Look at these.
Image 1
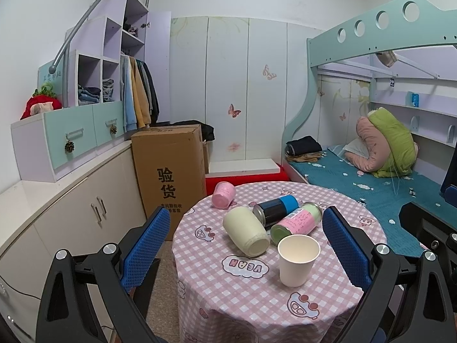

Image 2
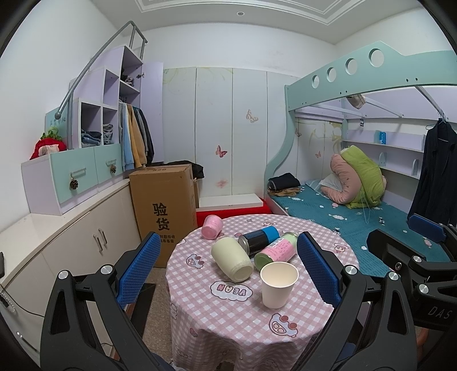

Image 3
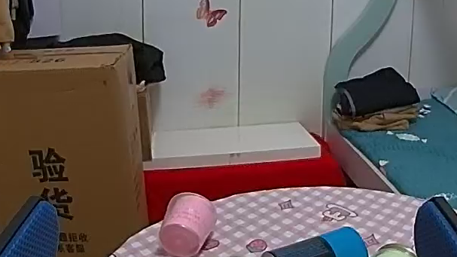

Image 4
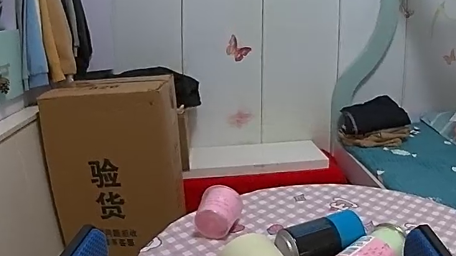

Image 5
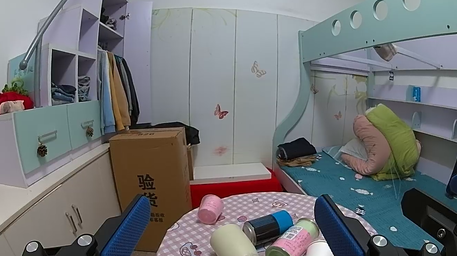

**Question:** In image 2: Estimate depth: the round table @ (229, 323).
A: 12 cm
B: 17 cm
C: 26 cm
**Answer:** C

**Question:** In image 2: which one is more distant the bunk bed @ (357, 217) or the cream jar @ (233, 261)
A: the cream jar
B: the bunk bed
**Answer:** B

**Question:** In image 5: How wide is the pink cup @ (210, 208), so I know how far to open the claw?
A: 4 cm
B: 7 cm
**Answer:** B

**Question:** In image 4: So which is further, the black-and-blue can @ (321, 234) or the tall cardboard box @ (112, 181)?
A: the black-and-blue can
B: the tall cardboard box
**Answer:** B

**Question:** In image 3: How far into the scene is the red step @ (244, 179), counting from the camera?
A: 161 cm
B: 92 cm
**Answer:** A

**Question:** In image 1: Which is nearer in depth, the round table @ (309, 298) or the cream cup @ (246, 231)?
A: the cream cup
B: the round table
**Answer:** B

